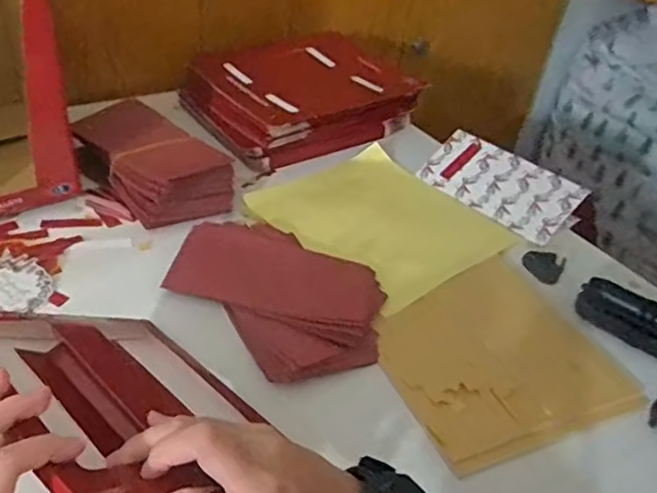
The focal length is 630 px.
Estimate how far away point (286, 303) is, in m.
0.556
